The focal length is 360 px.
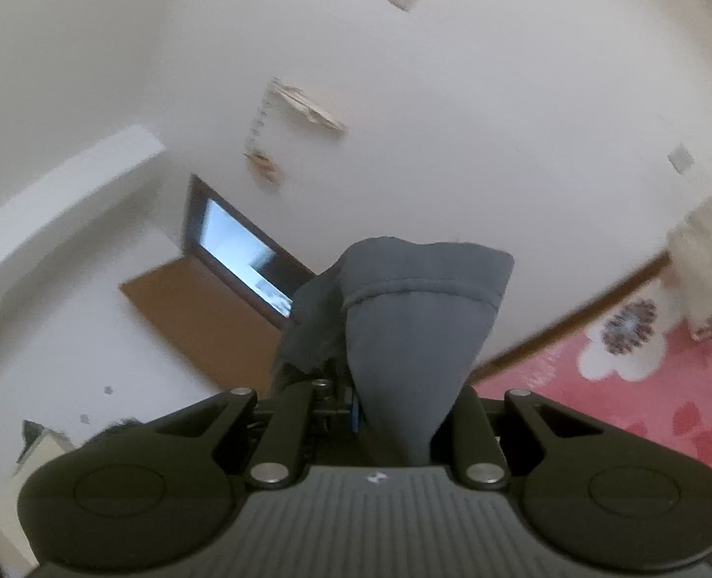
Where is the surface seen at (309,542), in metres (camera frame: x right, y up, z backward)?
(-0.008, -0.038, -0.045)

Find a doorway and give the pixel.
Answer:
(237, 256)

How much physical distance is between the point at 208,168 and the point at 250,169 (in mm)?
354

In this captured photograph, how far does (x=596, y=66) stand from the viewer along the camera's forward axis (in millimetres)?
811

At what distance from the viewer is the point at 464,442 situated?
69 mm

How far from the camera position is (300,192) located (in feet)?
5.626

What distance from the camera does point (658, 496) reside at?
0.040m

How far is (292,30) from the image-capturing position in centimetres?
118.8

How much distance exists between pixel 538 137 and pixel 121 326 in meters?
2.774

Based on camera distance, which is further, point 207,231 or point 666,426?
point 207,231

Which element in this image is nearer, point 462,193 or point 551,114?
point 551,114

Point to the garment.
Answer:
(414, 320)

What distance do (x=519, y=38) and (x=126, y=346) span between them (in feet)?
9.315

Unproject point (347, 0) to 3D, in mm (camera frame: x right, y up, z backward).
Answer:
(-49, 1046, -1027)

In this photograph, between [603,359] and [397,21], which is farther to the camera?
[397,21]

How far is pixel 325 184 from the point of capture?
5.313 feet

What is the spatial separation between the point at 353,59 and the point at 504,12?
585mm

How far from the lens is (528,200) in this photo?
1.229 meters

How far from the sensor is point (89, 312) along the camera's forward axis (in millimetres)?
2207
